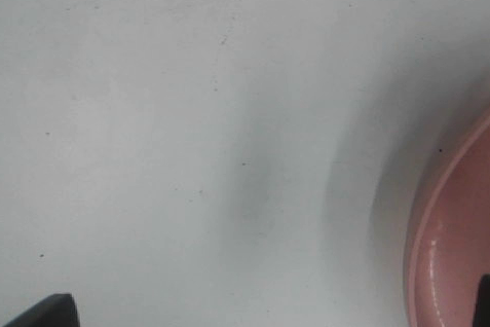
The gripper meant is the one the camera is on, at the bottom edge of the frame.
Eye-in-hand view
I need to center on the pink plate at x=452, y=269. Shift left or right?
Right.

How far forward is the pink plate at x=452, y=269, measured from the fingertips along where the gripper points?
123 millimeters.

